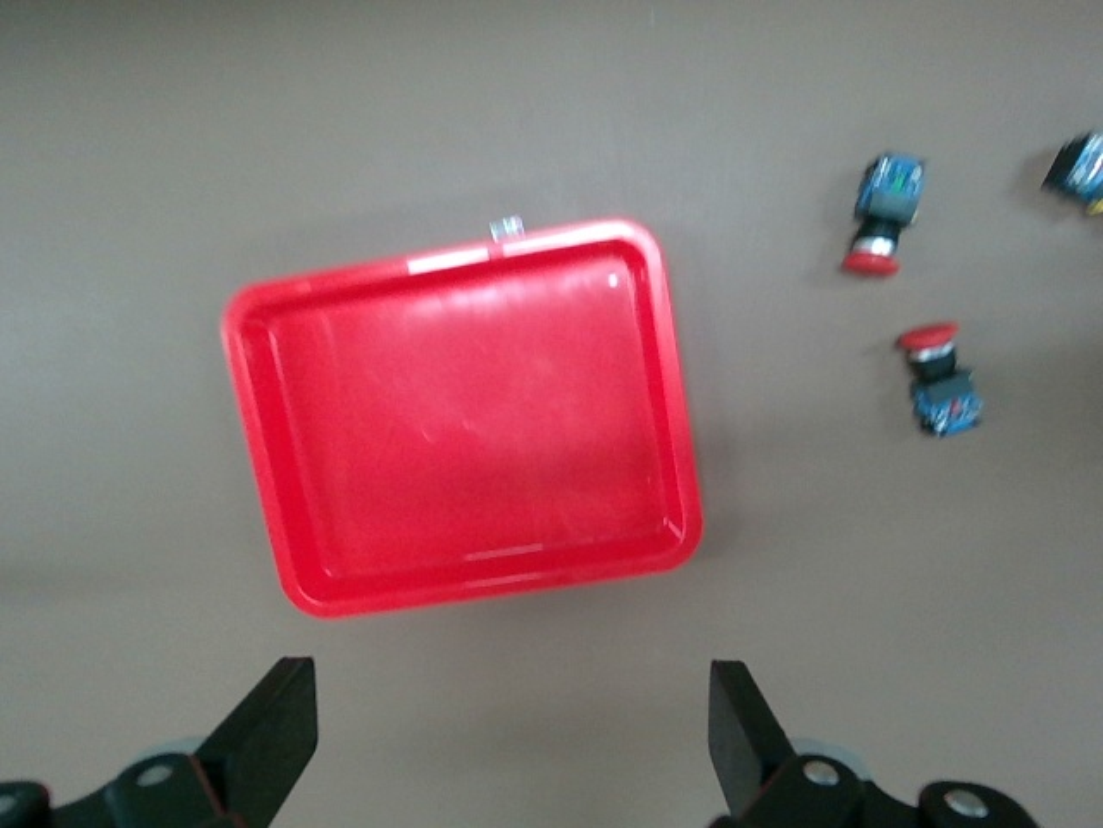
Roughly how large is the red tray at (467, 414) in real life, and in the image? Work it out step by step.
True size ~ 33.0 cm
Opposite edges: (251, 456), (683, 387)
Size in pixels = sqrt((683 - 251)**2 + (456 - 387)**2) = 437 px
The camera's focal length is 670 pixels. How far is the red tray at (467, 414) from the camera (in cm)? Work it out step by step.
Distance = focal length * true size / size in pixels = 670 * 33.0 / 437 = 50.6 cm
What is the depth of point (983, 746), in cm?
54.6
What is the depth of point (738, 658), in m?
0.545
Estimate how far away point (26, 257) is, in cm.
52.4
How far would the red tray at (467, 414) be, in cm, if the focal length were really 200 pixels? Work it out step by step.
Distance = focal length * true size / size in pixels = 200 * 33.0 / 437 = 15.1 cm
